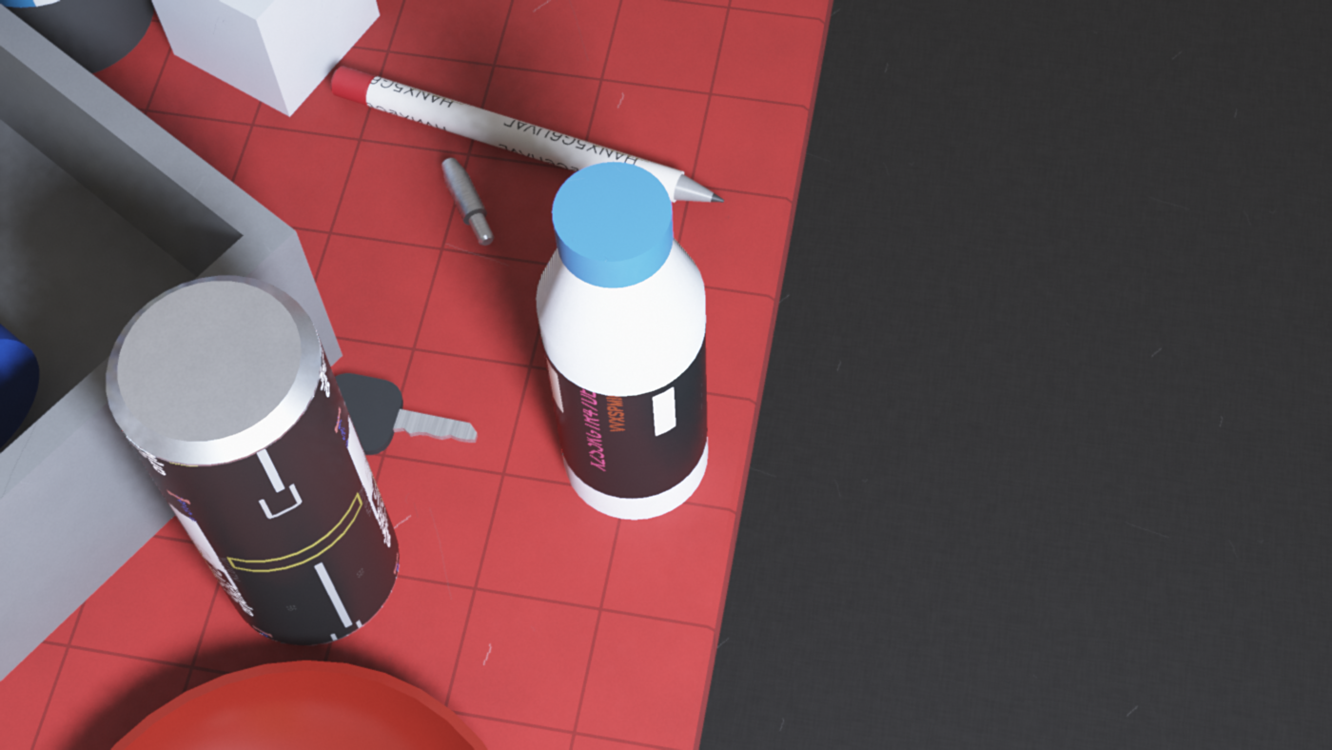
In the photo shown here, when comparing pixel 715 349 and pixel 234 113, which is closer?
pixel 715 349

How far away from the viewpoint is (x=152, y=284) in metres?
0.62

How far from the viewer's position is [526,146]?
2.076ft

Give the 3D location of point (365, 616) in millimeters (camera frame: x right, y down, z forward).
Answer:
(-90, 72, 552)

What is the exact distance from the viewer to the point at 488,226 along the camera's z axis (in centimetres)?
62.1

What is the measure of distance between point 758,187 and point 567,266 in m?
0.18

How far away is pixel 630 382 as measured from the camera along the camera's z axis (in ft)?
1.63

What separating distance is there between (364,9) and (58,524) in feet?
0.75

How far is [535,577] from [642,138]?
0.546 feet

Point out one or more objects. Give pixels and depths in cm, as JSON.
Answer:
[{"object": "can", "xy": [256, 455], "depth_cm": 44.6}, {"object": "pen", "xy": [501, 130], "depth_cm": 63.4}]

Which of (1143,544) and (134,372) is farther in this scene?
(1143,544)

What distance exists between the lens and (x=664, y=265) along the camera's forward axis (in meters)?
0.48

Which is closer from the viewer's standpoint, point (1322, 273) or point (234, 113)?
point (234, 113)

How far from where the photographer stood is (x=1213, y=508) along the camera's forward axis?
128.7 centimetres

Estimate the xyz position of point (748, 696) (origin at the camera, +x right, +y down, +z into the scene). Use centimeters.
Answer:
(5.5, 21.4, 123.2)

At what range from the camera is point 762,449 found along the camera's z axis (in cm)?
131.8

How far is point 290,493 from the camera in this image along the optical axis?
469 mm
